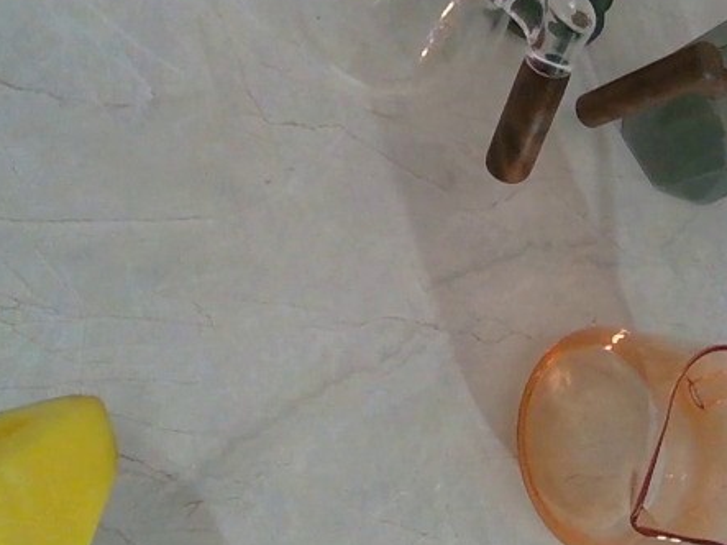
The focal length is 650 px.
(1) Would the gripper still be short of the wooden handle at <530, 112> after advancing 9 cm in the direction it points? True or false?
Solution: true
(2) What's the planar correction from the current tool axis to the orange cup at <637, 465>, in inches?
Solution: right by 4.0 in and down by 7.5 in
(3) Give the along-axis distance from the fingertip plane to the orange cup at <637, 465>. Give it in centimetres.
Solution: 15.7 cm
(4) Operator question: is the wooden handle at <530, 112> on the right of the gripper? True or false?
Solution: true
